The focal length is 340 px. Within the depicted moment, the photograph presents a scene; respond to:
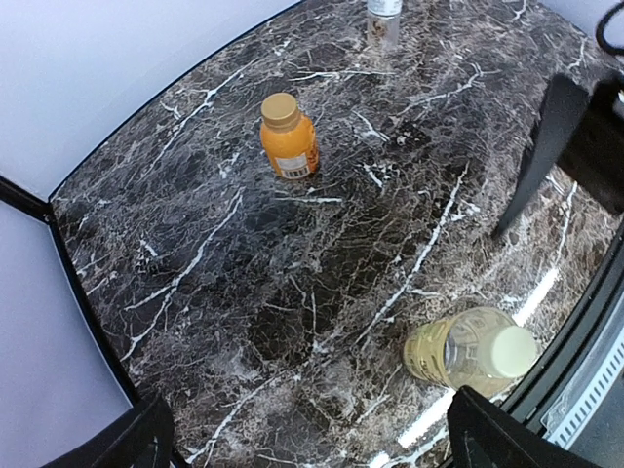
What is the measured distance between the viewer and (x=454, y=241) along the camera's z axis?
380 mm

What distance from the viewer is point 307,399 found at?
34.5 centimetres

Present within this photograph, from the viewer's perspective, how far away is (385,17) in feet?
1.39

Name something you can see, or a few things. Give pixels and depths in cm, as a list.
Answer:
- orange bottle (288,146): 36.2 cm
- tea bottle (453,351): 18.2 cm

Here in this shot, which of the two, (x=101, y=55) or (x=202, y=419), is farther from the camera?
(x=101, y=55)

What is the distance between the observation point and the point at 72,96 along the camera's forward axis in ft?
1.43

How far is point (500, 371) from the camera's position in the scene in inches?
5.69

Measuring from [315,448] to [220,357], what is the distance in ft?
0.51

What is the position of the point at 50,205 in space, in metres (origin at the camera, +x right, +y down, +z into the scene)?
(-0.498, -0.058, 0.524)

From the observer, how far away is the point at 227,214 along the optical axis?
1.420 feet

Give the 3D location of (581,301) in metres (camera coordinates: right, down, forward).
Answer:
(0.363, 0.087, 0.326)

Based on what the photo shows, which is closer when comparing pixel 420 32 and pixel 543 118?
pixel 543 118

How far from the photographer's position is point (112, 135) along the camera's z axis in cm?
53.8

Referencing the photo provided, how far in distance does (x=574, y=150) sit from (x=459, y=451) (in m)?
0.16

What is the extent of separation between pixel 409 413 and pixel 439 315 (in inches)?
4.63

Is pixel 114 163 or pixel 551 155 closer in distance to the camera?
pixel 551 155

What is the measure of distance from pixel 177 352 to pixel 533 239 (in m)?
0.48

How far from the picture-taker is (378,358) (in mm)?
350
